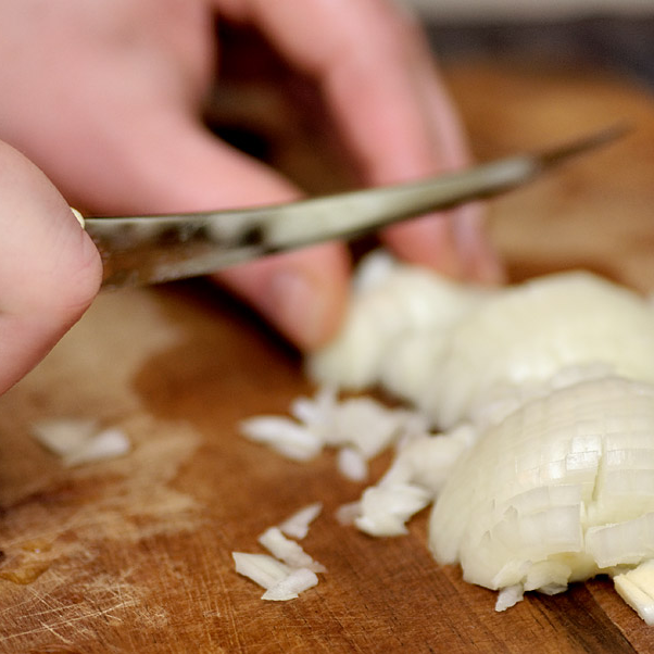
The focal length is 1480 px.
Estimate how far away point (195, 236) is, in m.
0.285
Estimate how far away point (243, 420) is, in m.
0.335
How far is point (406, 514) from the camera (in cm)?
29.8
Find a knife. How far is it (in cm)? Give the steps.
Pixel: (302, 217)
Opposite edges: (102, 261), (624, 130)
Size in the image = sqrt((624 - 102)^2 + (261 - 130)^2) = 538 px
Actual size ≈ 11.0 cm
Distance = focal length * actual size / size in the image = 1480 * 11.0 / 538 = 30.3 cm
